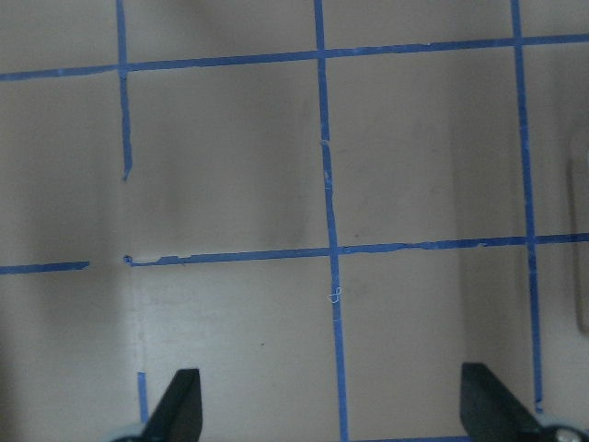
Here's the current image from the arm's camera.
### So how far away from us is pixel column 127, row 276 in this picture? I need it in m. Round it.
0.52

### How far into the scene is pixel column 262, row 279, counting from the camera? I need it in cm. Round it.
52

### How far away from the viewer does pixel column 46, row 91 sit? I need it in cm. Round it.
52

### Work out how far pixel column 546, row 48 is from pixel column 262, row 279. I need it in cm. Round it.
44

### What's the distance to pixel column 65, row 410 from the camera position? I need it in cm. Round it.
53

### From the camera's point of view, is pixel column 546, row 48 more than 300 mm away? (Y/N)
Y

